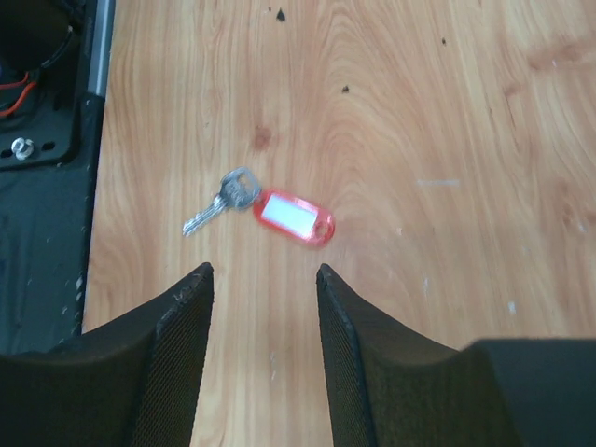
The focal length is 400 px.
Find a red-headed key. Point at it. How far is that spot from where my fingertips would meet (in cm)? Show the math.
Where the fingertips would meet: pixel (263, 274), depth ≈ 14.9 cm
Red-headed key: pixel (284, 212), depth ≈ 22.8 cm
Forward = object depth - fingertip depth = 22.8 - 14.9 = 7.9 cm
Right of the fingertips ≈ 0.9 cm
Down from the fingertips ≈ -2.5 cm
Total distance = √(forward² + right² + down²) = √(7.9² + 0.9² + (-2.5)²) = 8.3 cm
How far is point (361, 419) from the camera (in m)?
0.071
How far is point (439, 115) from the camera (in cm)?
22.3
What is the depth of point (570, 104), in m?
0.207
